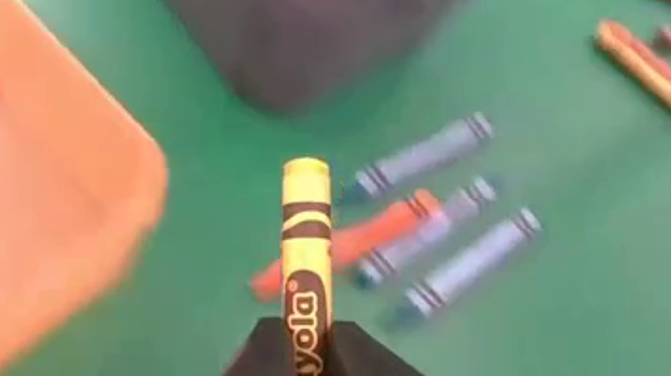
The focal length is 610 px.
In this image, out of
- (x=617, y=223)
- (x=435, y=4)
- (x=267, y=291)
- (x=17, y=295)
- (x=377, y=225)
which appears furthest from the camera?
(x=617, y=223)

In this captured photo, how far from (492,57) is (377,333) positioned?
16.7cm

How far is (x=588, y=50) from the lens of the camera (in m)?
0.362

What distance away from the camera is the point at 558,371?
0.269 m

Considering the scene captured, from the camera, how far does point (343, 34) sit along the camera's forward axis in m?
0.246

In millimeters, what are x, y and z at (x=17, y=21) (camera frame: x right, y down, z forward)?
(-108, -57, 201)

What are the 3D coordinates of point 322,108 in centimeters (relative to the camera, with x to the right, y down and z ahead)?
(-0.7, -3.7, 29.4)

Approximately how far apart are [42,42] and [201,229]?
0.306 feet

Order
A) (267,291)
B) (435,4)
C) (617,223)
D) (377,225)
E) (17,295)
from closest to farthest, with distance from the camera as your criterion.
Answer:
(17,295), (267,291), (377,225), (435,4), (617,223)

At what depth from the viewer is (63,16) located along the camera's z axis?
27.5cm

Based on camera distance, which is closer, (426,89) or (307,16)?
(307,16)

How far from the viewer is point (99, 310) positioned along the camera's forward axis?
0.222 meters

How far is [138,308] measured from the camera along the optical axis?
22.7 cm

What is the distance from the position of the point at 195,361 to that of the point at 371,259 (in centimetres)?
8.5

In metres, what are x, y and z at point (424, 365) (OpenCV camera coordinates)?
(0.036, 0.073, 0.252)

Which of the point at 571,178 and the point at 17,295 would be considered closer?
the point at 17,295

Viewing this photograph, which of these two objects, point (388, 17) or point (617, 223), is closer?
point (388, 17)

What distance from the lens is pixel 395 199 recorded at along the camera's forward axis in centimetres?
28.2

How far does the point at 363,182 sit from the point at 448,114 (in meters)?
0.067

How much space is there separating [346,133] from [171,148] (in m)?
0.082

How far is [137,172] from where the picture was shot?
0.627 ft

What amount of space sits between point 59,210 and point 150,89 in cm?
7.0

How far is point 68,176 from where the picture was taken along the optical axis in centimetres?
24.0
